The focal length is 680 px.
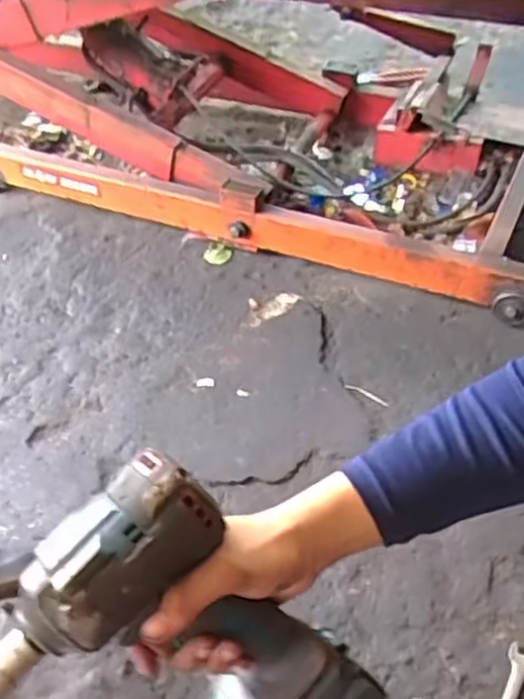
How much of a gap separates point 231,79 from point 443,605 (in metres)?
1.03

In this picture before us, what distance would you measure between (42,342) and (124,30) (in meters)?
0.52

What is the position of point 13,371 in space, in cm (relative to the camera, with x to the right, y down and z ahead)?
(-35.7, 3.4, 95.1)

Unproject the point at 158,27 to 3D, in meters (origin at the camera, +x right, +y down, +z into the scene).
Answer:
(-0.176, -0.523, 1.207)

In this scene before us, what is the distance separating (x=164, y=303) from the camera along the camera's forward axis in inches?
41.00

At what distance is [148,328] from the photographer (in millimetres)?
1004

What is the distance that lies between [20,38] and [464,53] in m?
0.78

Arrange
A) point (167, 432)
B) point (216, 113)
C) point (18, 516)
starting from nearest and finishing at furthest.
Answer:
1. point (18, 516)
2. point (167, 432)
3. point (216, 113)

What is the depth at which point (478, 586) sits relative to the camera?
2.303ft

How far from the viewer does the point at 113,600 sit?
0.33 metres

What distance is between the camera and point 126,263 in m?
1.11

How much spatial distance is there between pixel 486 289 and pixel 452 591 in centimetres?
43.5

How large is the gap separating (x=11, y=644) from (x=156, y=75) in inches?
41.15

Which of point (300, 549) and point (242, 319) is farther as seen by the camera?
point (242, 319)

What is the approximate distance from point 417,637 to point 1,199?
1037 mm

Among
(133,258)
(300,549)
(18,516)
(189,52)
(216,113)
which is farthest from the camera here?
(216,113)

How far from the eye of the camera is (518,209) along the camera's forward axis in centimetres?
113.1

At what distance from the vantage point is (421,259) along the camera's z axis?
3.233 ft

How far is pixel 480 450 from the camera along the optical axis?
1.349 ft

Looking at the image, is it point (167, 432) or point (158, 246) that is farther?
point (158, 246)

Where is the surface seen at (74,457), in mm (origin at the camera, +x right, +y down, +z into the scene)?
(-239, 139, 836)

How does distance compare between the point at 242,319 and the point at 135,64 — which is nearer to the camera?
the point at 242,319

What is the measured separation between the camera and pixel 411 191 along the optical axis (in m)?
1.18
